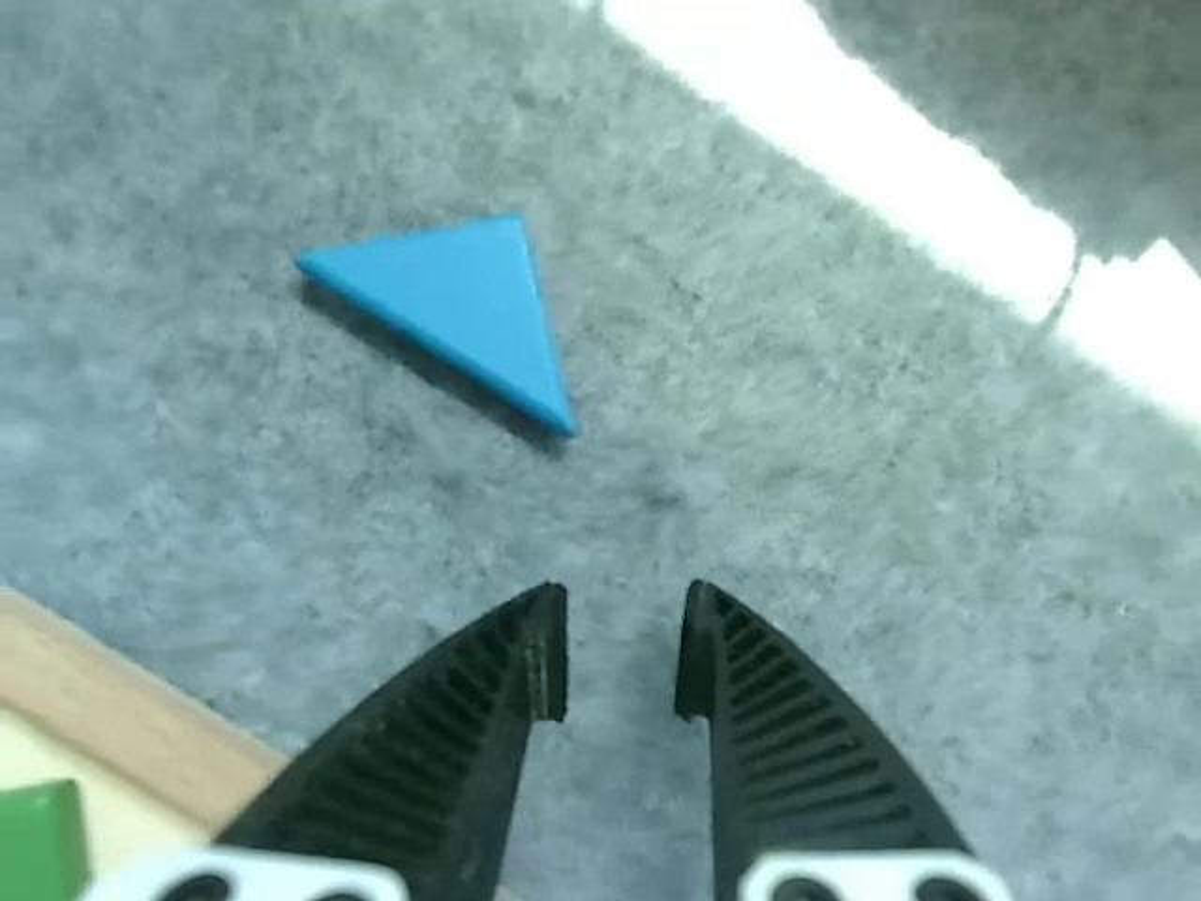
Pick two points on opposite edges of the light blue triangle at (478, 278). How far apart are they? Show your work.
Real size ≈ 2.4 cm
Edge pixels: (432, 352), (517, 217)
Apparent size = sqrt((517 - 432)^2 + (352 - 217)^2) = 160 px
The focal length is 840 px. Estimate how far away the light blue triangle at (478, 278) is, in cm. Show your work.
Depth = focal length * real size / apparent size = 840 * 2.4 / 160 = 12.6 cm
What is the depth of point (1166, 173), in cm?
15.4
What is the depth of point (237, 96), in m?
0.13
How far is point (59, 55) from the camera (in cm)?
12.6
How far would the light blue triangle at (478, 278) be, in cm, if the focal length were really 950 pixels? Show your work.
Depth = focal length * real size / apparent size = 950 * 2.4 / 160 = 14.2 cm
